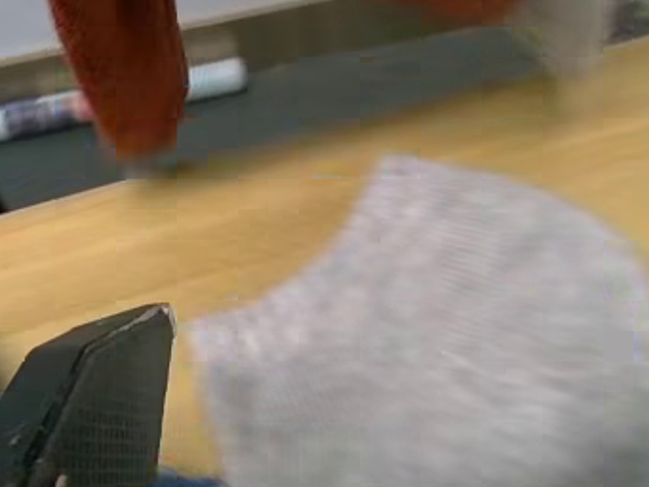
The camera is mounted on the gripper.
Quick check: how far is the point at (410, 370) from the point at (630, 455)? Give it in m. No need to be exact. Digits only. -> 0.05
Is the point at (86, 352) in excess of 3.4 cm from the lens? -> Yes.
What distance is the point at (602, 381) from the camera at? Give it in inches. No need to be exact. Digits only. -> 6
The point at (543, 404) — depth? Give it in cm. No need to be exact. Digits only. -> 15
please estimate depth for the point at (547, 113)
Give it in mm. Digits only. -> 205
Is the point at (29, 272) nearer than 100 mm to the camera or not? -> No.
